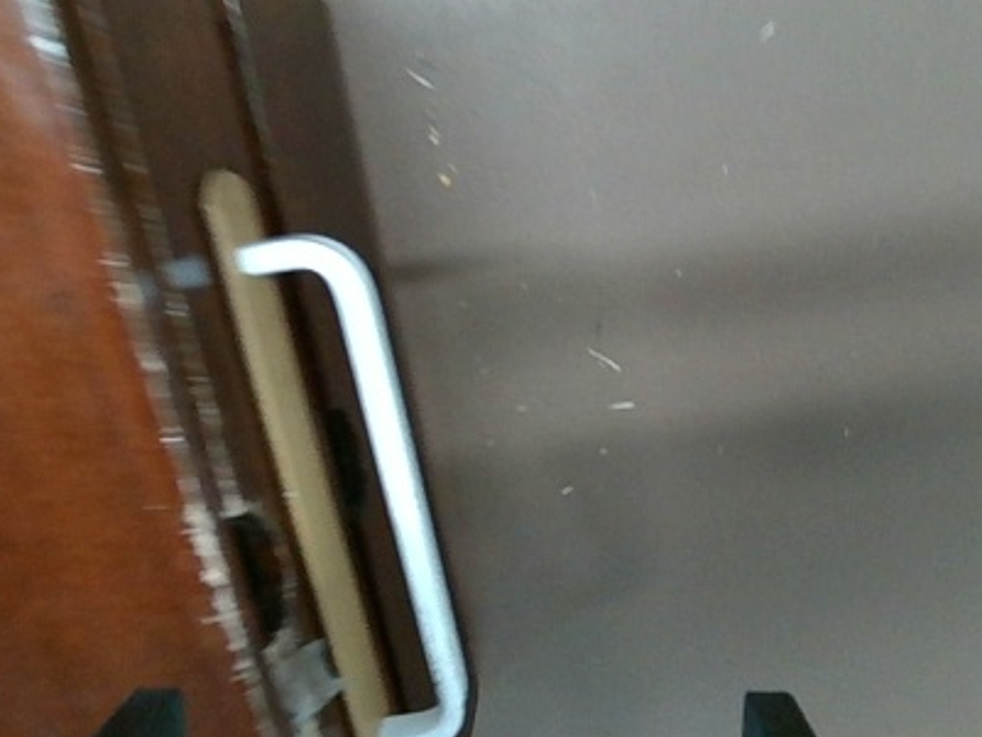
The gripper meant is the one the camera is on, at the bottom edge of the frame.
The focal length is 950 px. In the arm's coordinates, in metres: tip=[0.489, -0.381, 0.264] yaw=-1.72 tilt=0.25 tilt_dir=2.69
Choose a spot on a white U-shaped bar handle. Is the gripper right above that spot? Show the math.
White U-shaped bar handle: pixel (400, 481)
Going straight down, the gripper lands at: (541, 317)
Error right in the image ≈ -0.031 m
Error up in the image ≈ -0.002 m
Image right, in the arm's axes = (cos(yaw), sin(yaw)) = (cos(-1.72), sin(-1.72)) = (-0.149, -0.989)
Image up, in the arm's axes = (-sin(yaw), cos(yaw)) = (0.989, -0.149)
Move = error right × image right + error up × image up = -0.031 × (-0.149, -0.989) + (-0.002) × (0.989, -0.149) = (0.003, 0.031) m
New position = tip + move = (0.489, -0.381) + (0.003, 0.031) = (0.492, -0.350) m
Distance to move = √(0.003² + 0.031²) = 0.031 m
Lined up (within 0.02 m)? 0.031 ≥ 0.02, so no
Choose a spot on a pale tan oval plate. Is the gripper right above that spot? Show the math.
Pale tan oval plate: pixel (299, 486)
Going straight down, the gripper lands at: (541, 317)
Error right in the image ≈ -0.059 m
Error up in the image ≈ -0.003 m
Image right, in the arm's axes = (cos(yaw), sin(yaw)) = (cos(-1.72), sin(-1.72)) = (-0.149, -0.989)
Image up, in the arm's axes = (-sin(yaw), cos(yaw)) = (0.989, -0.149)
Move = error right × image right + error up × image up = -0.059 × (-0.149, -0.989) + (-0.003) × (0.989, -0.149) = (0.006, 0.059) m
New position = tip + move = (0.489, -0.381) + (0.006, 0.059) = (0.495, -0.322) m
Distance to move = √(0.006² + 0.059²) = 0.059 m
Lined up (within 0.02 m)? 0.059 ≥ 0.02, so no
